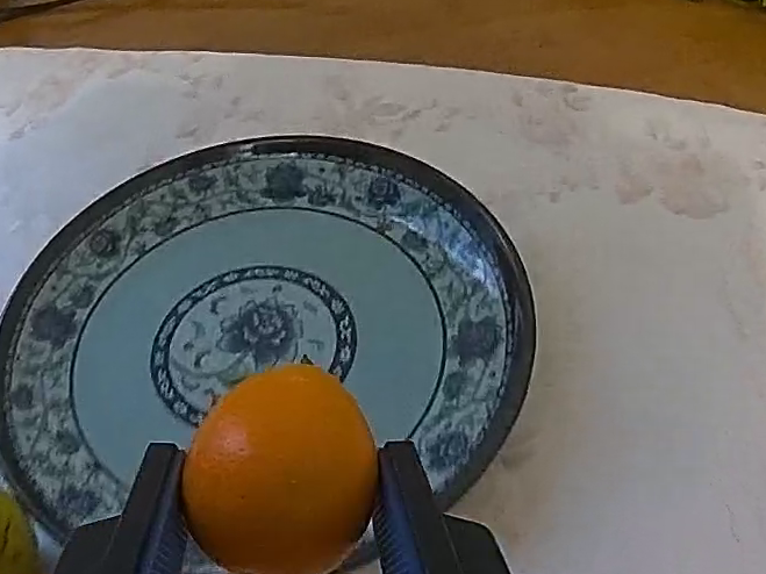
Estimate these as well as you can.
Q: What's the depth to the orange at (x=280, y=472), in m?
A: 0.106 m.
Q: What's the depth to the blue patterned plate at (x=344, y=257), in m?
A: 0.251 m.
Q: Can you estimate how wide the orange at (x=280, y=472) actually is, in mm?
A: 31 mm.
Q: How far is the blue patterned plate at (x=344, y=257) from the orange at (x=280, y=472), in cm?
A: 15.2 cm.
